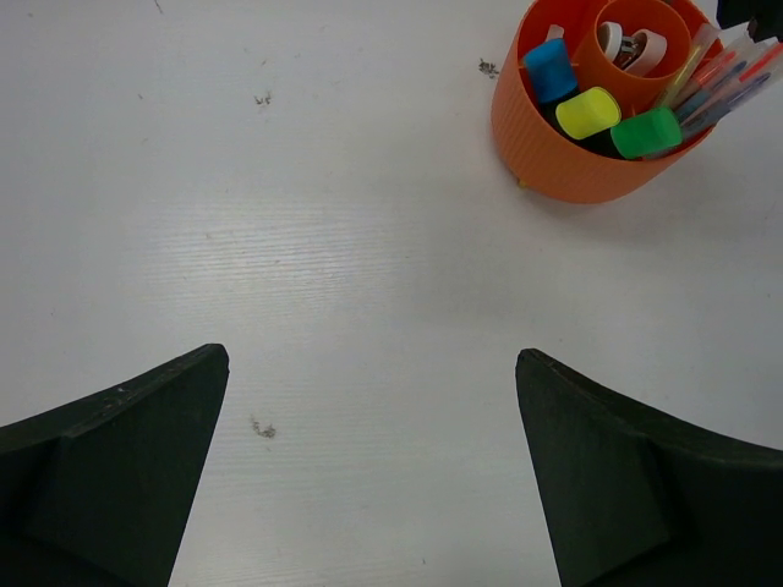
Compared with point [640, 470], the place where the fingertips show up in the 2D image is higher.
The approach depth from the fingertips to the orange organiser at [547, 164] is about 20.8 centimetres.
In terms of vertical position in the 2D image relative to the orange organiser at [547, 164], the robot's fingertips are further down.
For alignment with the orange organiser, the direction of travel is right.
